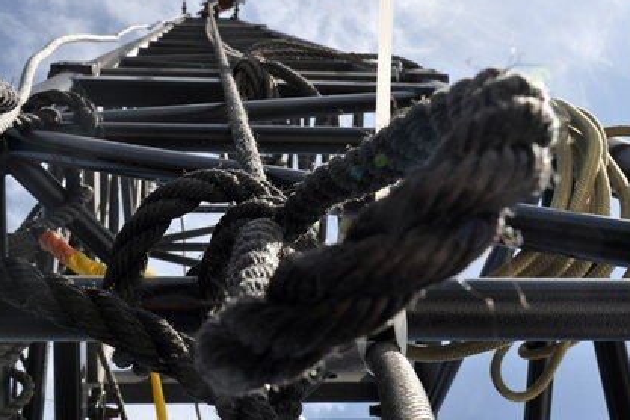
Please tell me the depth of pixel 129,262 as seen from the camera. 191 cm
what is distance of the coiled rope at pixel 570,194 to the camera 252 cm
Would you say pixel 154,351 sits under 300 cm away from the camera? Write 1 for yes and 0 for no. 1
